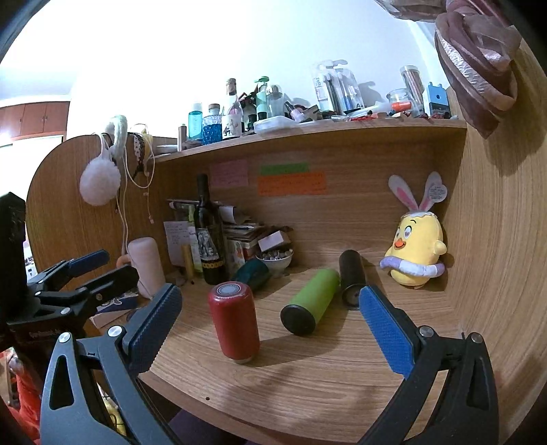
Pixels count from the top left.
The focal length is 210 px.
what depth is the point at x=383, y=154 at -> 48.9 centimetres or so.
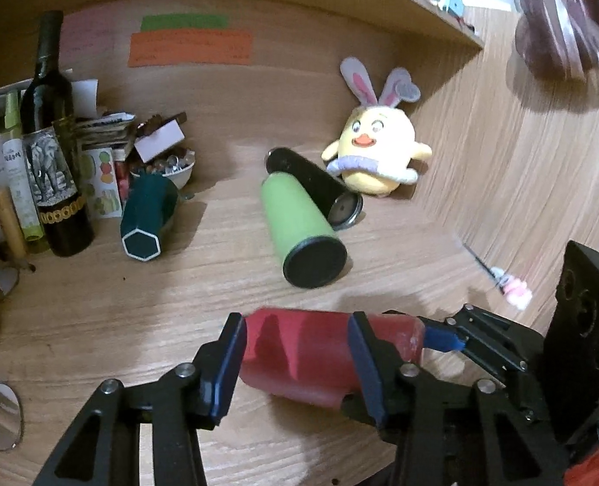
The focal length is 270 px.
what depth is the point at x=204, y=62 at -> 35.4 centimetres or so.
